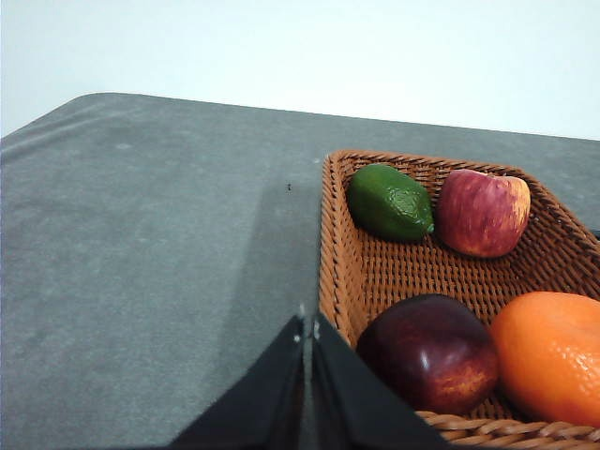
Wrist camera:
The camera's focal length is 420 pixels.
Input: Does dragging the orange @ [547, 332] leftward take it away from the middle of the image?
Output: no
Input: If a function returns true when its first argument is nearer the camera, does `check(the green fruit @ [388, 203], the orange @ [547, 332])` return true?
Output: no
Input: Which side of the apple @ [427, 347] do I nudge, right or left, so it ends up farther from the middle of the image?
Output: left
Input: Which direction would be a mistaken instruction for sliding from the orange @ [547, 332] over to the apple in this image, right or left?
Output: right
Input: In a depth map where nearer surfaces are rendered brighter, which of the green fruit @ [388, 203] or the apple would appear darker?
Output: the green fruit
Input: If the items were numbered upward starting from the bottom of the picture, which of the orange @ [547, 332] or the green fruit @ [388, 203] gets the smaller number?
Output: the orange
